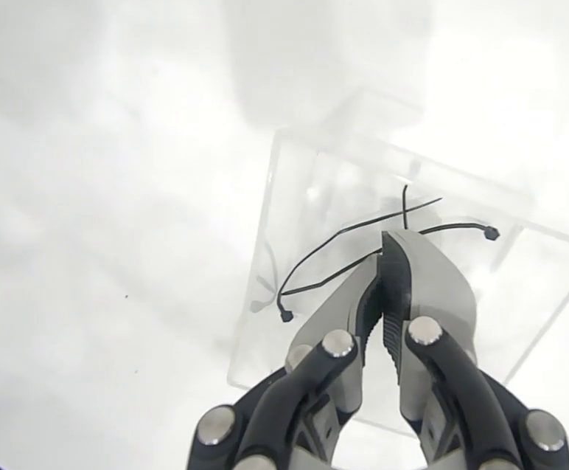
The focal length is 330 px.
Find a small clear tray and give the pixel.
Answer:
(544, 271)

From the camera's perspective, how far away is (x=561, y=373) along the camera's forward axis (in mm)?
128

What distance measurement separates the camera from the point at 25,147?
168mm

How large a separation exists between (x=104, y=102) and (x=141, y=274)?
0.074 m

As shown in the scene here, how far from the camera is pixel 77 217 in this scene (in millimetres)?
175

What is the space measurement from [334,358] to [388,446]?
14.3 centimetres

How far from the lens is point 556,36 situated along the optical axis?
0.292 ft

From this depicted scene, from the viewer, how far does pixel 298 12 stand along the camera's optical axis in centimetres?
11.5

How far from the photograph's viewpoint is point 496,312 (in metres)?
0.128

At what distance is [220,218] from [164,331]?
2.92 inches

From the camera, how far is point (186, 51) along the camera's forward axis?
0.132m

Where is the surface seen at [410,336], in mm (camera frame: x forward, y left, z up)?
(79, -32, -27)

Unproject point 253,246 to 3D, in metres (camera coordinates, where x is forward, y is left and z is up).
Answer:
(0.154, 0.011, -0.005)

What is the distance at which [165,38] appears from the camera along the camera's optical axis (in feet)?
0.435

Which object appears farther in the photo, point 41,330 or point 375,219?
point 41,330

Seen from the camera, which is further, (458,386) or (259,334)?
(259,334)

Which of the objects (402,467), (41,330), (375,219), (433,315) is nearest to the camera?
(433,315)

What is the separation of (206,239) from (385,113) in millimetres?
94
